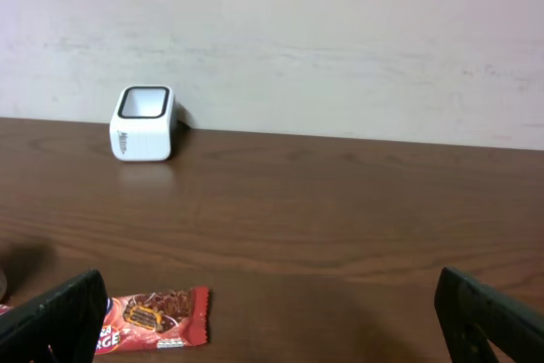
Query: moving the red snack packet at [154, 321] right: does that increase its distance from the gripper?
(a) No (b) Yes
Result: (a)
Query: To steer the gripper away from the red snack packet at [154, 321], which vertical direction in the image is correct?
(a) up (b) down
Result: (a)
